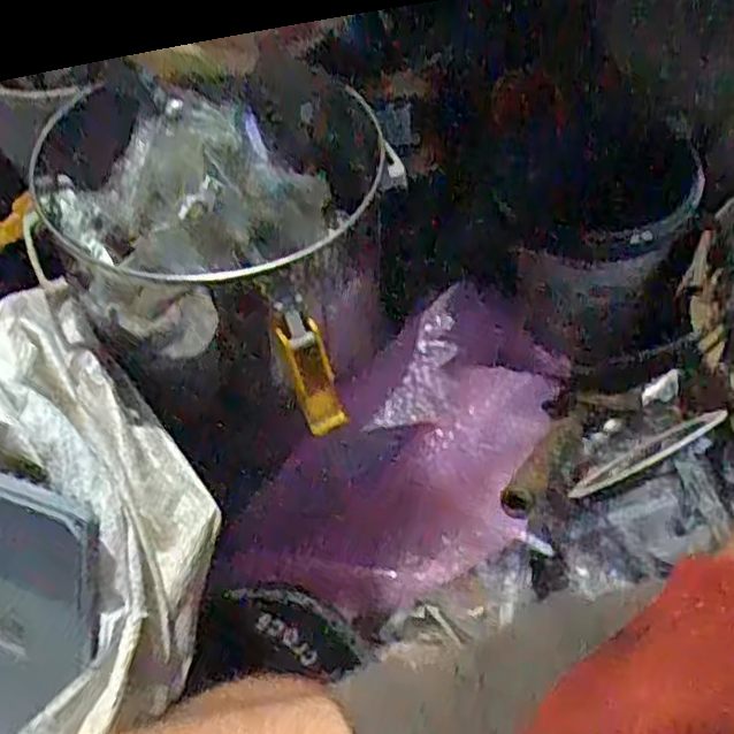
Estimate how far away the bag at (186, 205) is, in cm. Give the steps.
Opposite edges: (43, 134), (218, 334)
Actual size ~ 23.5 cm
Size in pixels = sqrt((218 - 43)**2 + (334 - 134)**2) = 266 px
Focal length ~ 780 px
Distance from the camera = focal length * actual size / size in pixels = 780 * 23.5 / 266 = 68.9 cm
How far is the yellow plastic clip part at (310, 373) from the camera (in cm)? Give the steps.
Opposite edges: (290, 313), (330, 431)
Actual size ~ 9.8 cm
Size in pixels = sqrt((330 - 290)**2 + (431 - 313)**2) = 125 px
Distance from the camera = focal length * actual size / size in pixels = 780 * 9.8 / 125 = 61.2 cm
